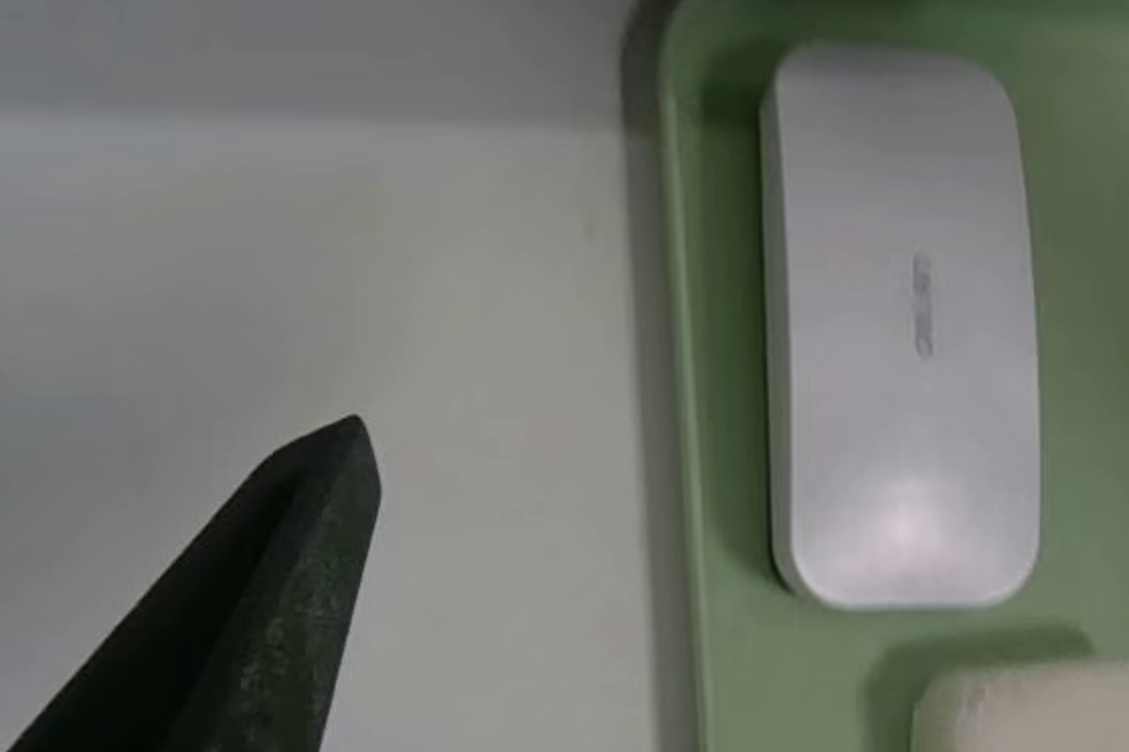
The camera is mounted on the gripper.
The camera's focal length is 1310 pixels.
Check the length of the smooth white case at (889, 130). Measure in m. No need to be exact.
0.13 m.

